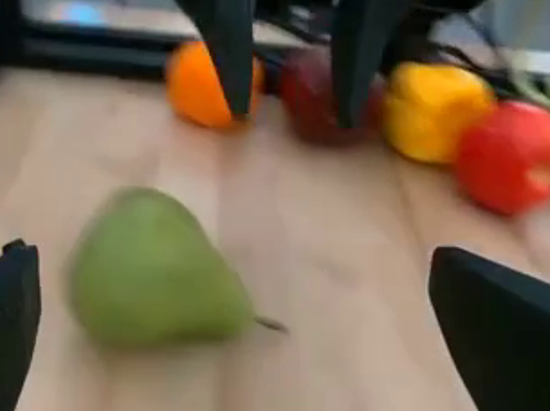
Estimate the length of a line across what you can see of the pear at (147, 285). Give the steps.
True size ≈ 7.5 cm
Edge pixels: (84, 333), (208, 240)
Apparent size = √((208 − 84)² + (333 − 240)²) = 155 px
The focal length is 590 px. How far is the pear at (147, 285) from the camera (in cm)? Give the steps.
Distance = focal length × true size ÷ apparent size = 590 × 7.5 ÷ 155 = 28.5 cm
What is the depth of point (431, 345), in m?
0.31
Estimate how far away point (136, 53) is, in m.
0.55
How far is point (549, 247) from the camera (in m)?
0.39
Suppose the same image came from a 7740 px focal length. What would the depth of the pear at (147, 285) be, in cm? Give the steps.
Distance = focal length × true size ÷ apparent size = 7740 × 7.5 ÷ 155 = 374.5 cm
